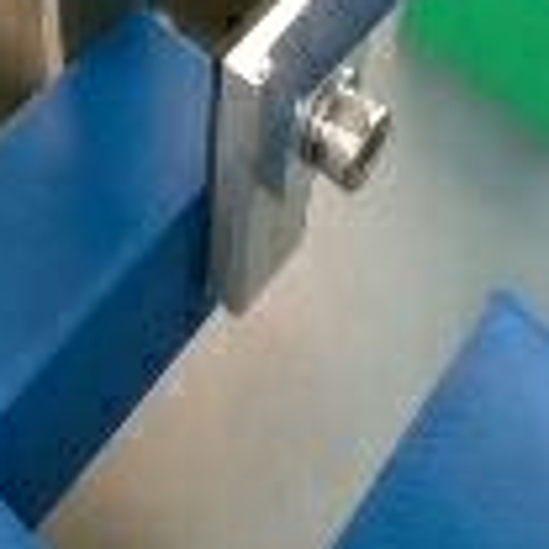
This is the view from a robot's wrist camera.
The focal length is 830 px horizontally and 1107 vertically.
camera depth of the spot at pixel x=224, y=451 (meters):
0.206
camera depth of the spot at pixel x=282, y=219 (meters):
0.133
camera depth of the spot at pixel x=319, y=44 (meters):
0.118
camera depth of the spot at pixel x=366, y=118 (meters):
0.121
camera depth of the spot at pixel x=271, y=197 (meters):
0.127
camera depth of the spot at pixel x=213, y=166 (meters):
0.124
